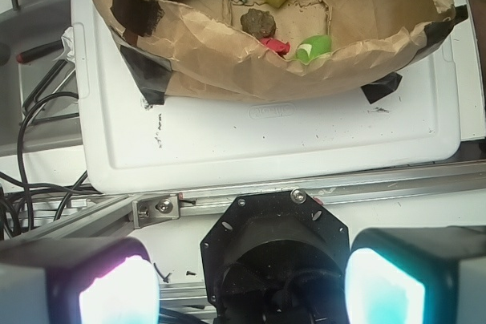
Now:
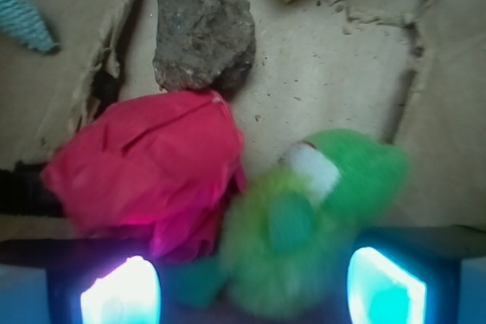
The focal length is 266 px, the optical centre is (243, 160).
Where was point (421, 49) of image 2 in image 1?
[327, 7]
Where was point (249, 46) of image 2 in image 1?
[274, 23]
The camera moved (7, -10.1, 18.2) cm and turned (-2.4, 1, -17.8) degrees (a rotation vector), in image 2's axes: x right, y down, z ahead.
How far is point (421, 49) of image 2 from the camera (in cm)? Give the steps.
Same point in image 1: (327, 7)
Lens distortion: too large to triangulate
Depth by eye ≈ 9.6 cm
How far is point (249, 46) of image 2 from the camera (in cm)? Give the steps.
Same point in image 1: (274, 23)
Lens distortion: small
Without the rotation = (274, 23) rotated by (2.4, -1, 17.8) degrees = (313, 25)
Shift in x = 313 − 249 = 64 px
Pixels from centre = 313 − 243 = 70 px
Depth = (focal length × move right − pixels from centre × move ahead) / shift = (266 × 7 − 70 × 18.2) / 64 = (1862 − 1274) / 64 = 588 / 64 = 9.2 cm
